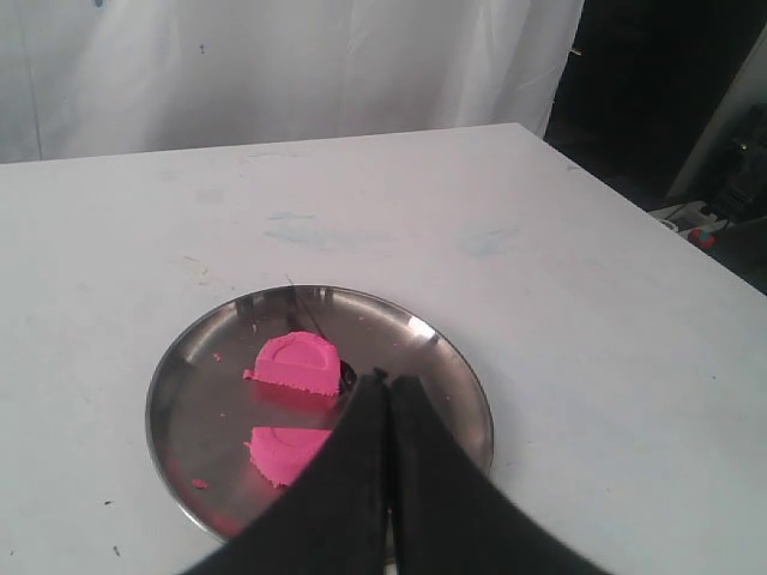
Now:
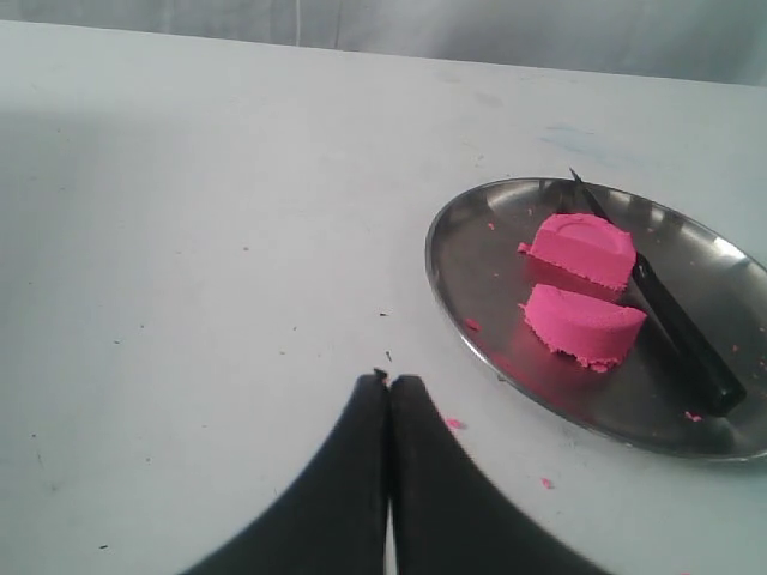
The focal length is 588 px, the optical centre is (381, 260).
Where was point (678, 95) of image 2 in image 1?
[386, 153]
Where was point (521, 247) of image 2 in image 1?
[246, 374]
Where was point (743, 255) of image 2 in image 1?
[433, 331]
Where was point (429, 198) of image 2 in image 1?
[153, 337]
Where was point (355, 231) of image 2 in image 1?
[72, 405]
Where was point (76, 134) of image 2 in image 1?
out of view
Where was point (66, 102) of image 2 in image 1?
out of view
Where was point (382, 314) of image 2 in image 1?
[107, 502]
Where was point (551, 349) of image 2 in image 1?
[274, 484]
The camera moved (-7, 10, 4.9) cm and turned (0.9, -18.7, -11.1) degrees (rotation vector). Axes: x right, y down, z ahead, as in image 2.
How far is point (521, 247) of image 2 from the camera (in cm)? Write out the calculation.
Same point in image 1: (246, 374)
Lens distortion: small
With the camera's turn undone = (246, 374) rotated by (-0.9, 18.7, 11.1) degrees = (419, 371)
Parallax in y = 371 - 247 = 124 px
Pixels from centre = 371 - 260 = 111 px
Depth = (focal length · move down - pixels from centre · move ahead) / parallax = (588 · 10 - 111 · 4.9) / 124 = (5880 - 543.9) / 124 = 5336.1 / 124 = 43.0 cm
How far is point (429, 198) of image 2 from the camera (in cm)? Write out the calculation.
Same point in image 1: (153, 337)
Lens distortion: small
With the camera's turn undone = (153, 337) rotated by (-0.9, 18.7, 11.1) degrees = (344, 316)
Parallax in y = 316 - 198 = 118 px
Pixels from centre = 316 - 260 = 56 px
Depth = (focal length · move down - pixels from centre · move ahead) / parallax = (588 · 10 - 56 · 4.9) / 118 = (5880 - 274.4) / 118 = 5605.6 / 118 = 47.5 cm
